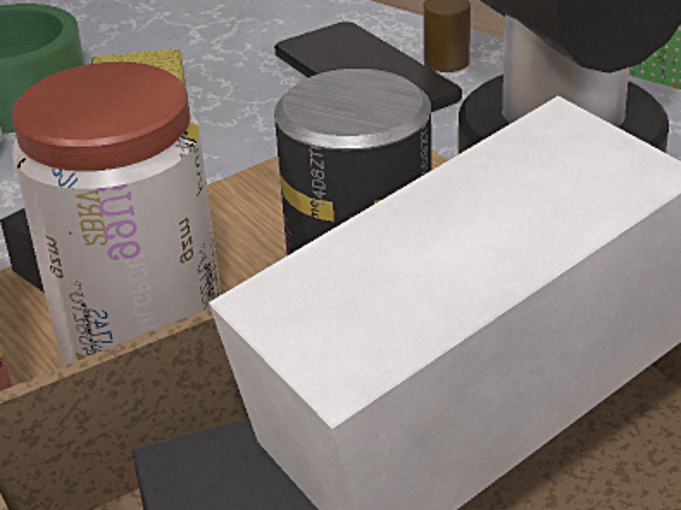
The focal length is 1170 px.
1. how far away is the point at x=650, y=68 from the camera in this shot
around 234.4 centimetres
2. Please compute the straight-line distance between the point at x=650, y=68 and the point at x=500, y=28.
around 45.4 centimetres
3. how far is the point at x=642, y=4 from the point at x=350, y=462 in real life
around 33.6 centimetres
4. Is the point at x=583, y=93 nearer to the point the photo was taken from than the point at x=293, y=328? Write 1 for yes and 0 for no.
0
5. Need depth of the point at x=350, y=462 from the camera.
around 36.9 centimetres
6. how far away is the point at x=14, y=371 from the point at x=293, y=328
around 23.2 centimetres
